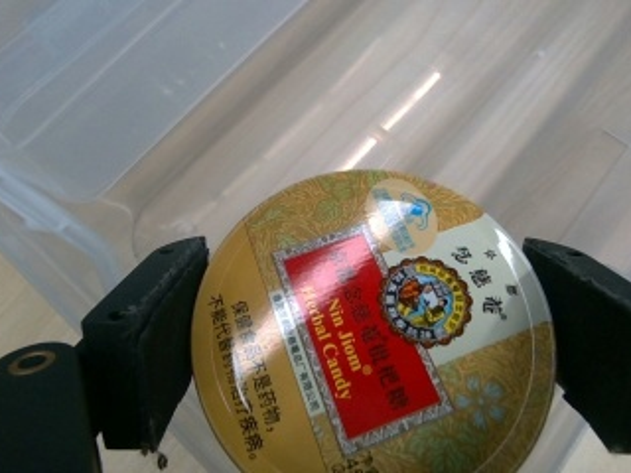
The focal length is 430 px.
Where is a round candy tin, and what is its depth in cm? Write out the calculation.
Location: (373, 345)
Endpoints: (196, 321), (549, 321)
Size in the image = 549 - 196 = 353 px
Physical size ≈ 6.4 cm
Distance = focal length · physical size / size in the image = 430 · 6.4 / 353 = 7.8 cm
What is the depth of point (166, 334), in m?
0.074
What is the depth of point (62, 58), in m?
0.258
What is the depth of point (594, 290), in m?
0.075
